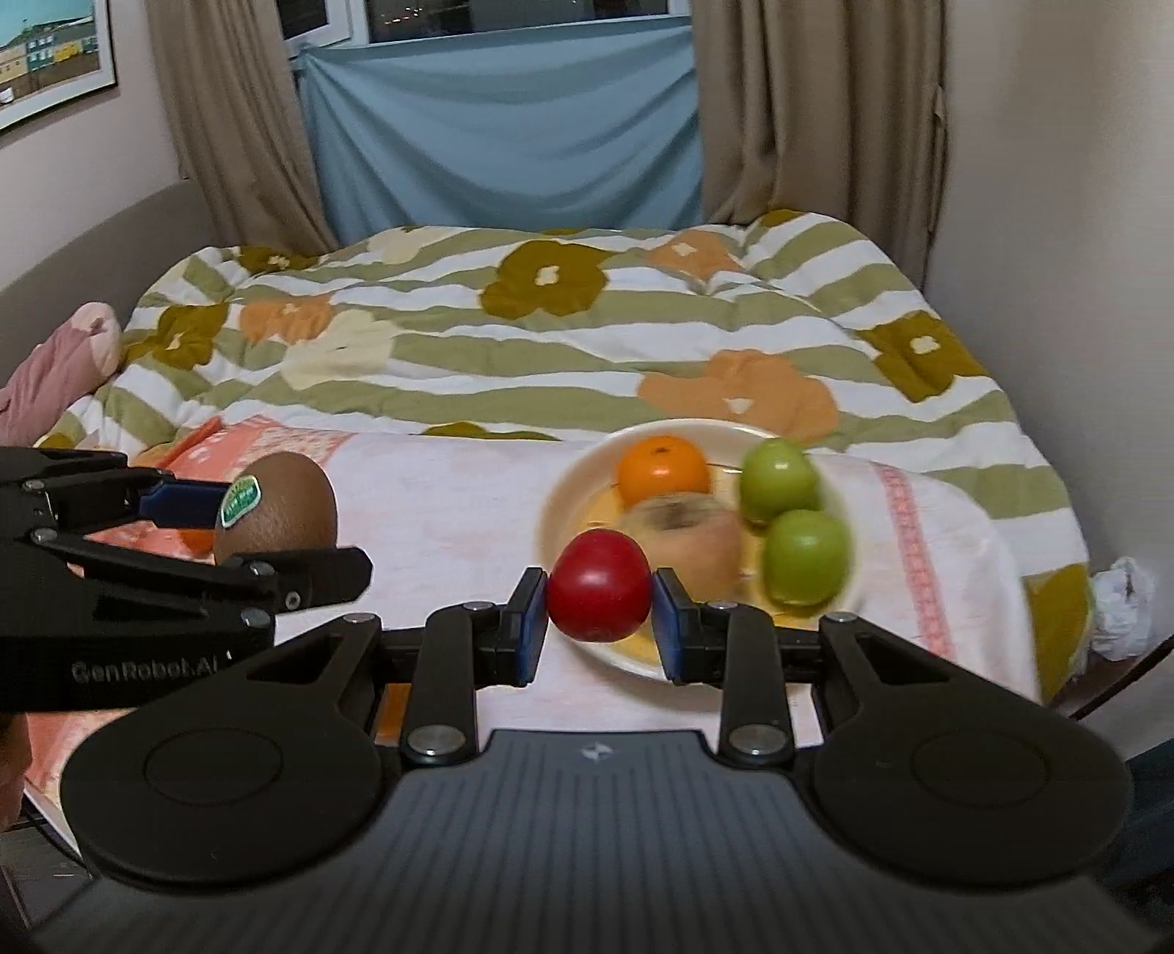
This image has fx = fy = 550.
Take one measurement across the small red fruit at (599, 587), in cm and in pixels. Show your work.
Actual size ≈ 3.0 cm
Edges: (597, 642), (602, 528)
Size in pixels = sqrt((602 - 597)^2 + (642 - 528)^2) = 114 px
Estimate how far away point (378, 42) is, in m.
1.155
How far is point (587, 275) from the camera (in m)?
0.951
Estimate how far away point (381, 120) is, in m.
1.296
